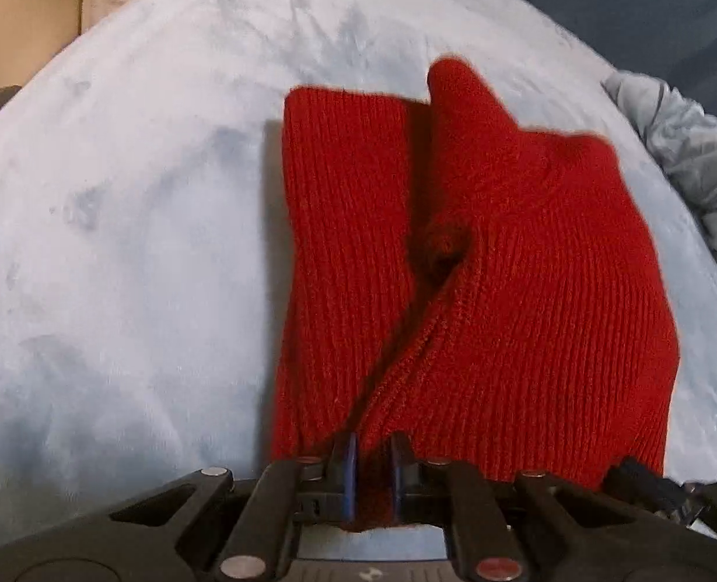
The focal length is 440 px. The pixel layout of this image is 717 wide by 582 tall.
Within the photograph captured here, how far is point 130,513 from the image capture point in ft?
0.233

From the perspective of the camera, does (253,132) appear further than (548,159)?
Yes

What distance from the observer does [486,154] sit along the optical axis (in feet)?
0.677

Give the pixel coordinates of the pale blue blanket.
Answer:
[95, 273]

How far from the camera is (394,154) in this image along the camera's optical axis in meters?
0.229

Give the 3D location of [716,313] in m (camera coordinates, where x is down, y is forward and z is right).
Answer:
(0.018, 0.508, 0.561)

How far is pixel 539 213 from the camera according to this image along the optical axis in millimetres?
200

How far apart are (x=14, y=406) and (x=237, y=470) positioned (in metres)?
0.100

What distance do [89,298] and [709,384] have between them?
0.608m

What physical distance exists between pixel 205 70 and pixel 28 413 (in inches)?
10.21

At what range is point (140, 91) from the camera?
0.248 metres

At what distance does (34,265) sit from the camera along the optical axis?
0.536 ft

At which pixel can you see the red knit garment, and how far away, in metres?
(463, 297), 0.164 metres

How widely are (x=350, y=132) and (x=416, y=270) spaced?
0.323 ft

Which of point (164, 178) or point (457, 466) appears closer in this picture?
point (457, 466)

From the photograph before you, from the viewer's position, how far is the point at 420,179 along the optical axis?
220 millimetres

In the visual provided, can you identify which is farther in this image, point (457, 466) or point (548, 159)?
point (548, 159)

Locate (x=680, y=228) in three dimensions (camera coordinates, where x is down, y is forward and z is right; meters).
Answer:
(-0.125, 0.596, 0.554)

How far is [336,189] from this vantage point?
210 millimetres
